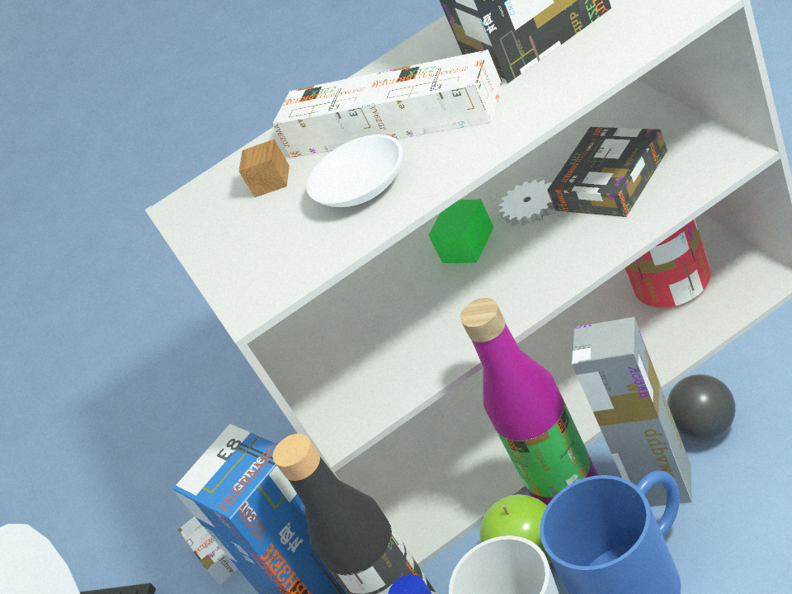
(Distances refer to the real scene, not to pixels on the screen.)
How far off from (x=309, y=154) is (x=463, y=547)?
36.4cm

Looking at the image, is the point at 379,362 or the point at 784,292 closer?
the point at 379,362

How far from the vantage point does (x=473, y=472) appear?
1.079 metres

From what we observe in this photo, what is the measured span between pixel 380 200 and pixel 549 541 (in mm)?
289

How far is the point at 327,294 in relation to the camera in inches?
43.40

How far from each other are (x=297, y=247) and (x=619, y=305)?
1.297 feet

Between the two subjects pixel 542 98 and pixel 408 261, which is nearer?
pixel 542 98

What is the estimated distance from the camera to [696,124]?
1065 millimetres

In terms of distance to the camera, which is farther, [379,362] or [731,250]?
[731,250]

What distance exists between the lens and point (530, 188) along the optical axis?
1.082 meters

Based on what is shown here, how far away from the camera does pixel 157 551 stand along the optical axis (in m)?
1.177

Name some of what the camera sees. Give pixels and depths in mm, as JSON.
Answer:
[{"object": "ball", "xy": [701, 407], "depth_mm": 973}, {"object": "bowl", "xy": [355, 171], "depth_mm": 937}]

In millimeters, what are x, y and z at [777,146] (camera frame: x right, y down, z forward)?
(319, -126, 991)

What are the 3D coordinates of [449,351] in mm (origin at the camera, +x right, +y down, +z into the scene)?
(44, 45, 978)

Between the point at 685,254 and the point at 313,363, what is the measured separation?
35.6cm

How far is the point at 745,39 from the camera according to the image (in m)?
0.933

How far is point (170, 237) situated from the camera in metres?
0.984

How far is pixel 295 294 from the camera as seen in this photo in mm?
857
